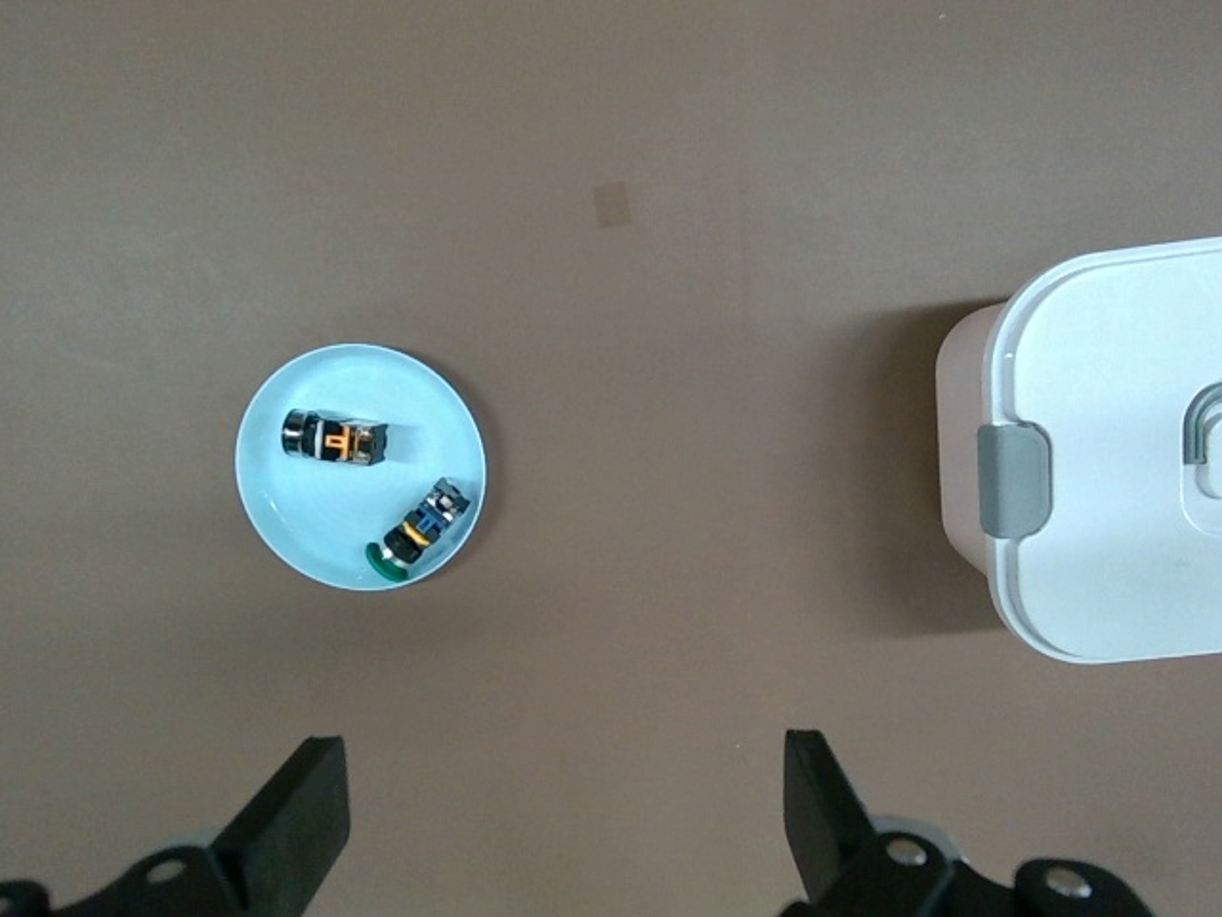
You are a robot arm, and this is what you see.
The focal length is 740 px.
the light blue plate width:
7.4 in
